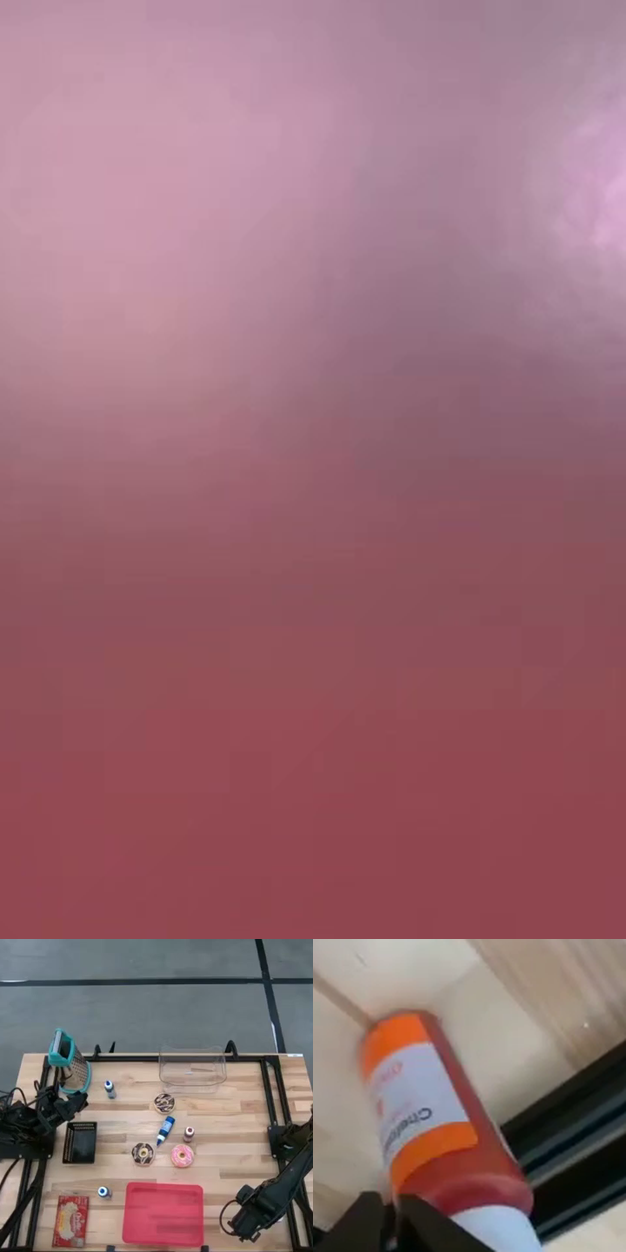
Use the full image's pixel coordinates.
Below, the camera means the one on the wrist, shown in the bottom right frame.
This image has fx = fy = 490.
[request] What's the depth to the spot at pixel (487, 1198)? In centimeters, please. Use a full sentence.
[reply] Relative to the camera, the spot at pixel (487, 1198) sits at a depth of 11.9 centimeters.
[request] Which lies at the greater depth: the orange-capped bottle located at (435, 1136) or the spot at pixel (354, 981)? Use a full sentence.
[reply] Given the orange-capped bottle located at (435, 1136) and the spot at pixel (354, 981), the farther one from the lens is the spot at pixel (354, 981).
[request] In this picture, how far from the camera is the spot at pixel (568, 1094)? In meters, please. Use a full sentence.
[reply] From the viewpoint of this photo, the spot at pixel (568, 1094) is 0.224 meters away.
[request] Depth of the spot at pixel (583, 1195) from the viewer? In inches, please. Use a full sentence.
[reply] From where the picture was taken, the spot at pixel (583, 1195) is about 9.9 inches away.
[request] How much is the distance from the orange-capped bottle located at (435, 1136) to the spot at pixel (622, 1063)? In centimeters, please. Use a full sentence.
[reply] The Euclidean distance from the orange-capped bottle located at (435, 1136) to the spot at pixel (622, 1063) measures 11.6 centimeters.
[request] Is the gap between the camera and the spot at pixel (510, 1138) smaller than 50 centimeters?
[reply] yes
